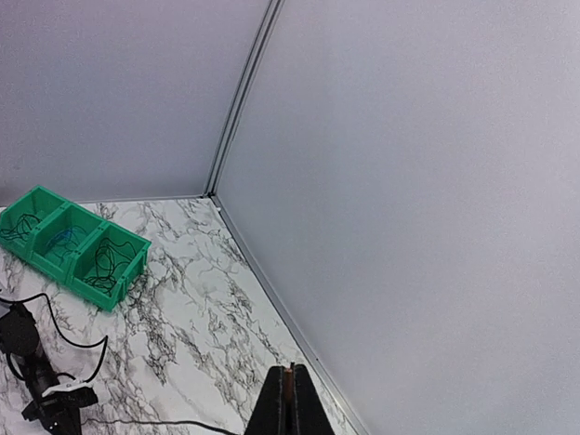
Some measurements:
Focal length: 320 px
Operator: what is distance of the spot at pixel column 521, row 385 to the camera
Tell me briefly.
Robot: Measured from the camera, the spot at pixel column 521, row 385 is 0.344 metres away.
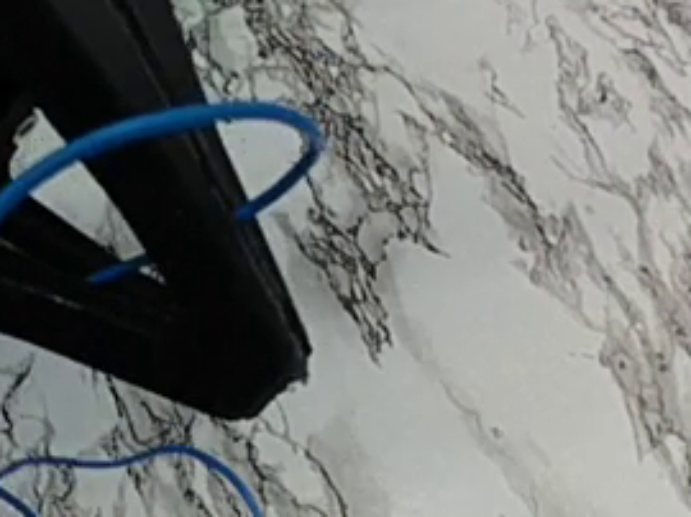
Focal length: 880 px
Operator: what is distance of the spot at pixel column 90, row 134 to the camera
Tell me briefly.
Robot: Measured from the camera, the spot at pixel column 90, row 134 is 0.103 metres away.
